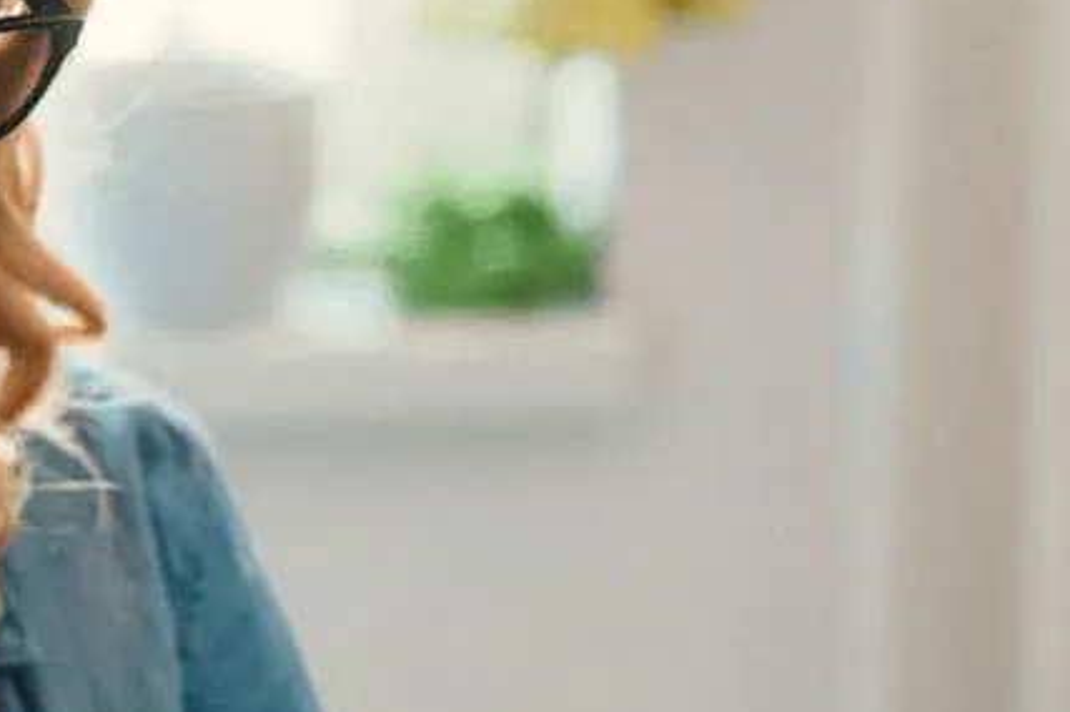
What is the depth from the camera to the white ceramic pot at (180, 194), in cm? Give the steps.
Edges: (180, 57), (180, 334)
Physical size across the line of sight ≈ 12.8 cm
Apparent size = 334 - 57 = 277 px
Focal length ≈ 6130 px
Depth = focal length × physical size / apparent size = 6130 × 12.8 / 277 = 283.3 cm
